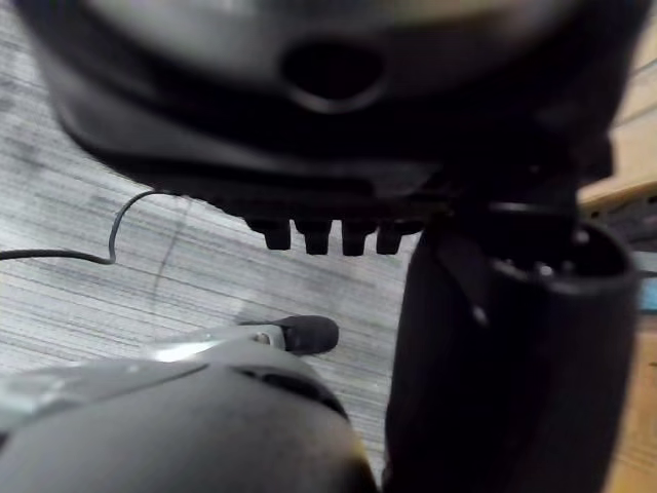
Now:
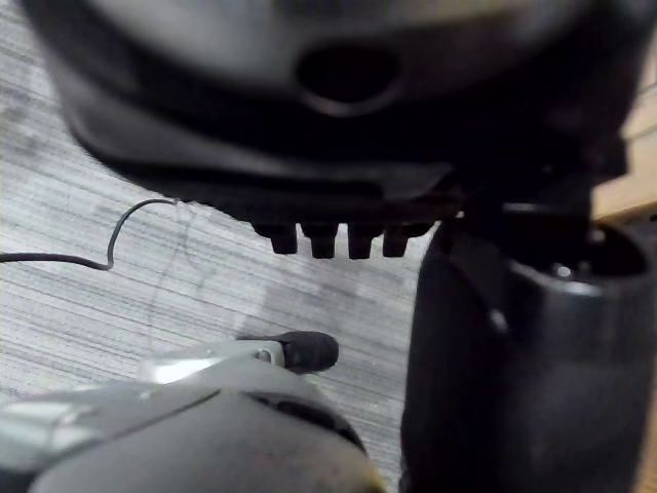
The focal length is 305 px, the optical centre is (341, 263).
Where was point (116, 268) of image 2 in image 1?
[117, 259]
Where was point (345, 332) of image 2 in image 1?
[345, 315]
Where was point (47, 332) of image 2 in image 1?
[50, 322]
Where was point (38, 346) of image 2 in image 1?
[42, 337]
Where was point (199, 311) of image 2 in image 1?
[200, 298]
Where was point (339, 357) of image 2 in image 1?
[339, 340]
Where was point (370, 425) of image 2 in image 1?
[370, 404]
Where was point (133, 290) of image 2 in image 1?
[134, 279]
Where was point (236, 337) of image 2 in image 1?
[237, 322]
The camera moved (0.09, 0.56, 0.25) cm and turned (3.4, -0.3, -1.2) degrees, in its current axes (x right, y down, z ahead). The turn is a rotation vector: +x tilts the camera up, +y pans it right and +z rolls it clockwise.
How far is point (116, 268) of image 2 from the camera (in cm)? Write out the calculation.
Same point in image 1: (117, 259)
Lens distortion: small
With the camera's turn undone = (117, 259) rotated by (-3.4, 0.3, 1.2) degrees = (119, 272)
Parallax in y = 272 - 268 = 4 px, too small to triangulate
Estimated depth ≈ 57.0 cm
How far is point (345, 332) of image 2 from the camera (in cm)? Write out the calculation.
Same point in image 1: (345, 315)
Lens distortion: small
With the camera's turn undone = (345, 315) rotated by (-3.4, 0.3, 1.2) degrees = (345, 334)
Parallax in y = 334 - 332 = 2 px, too small to triangulate
Estimated depth ≈ 64.2 cm
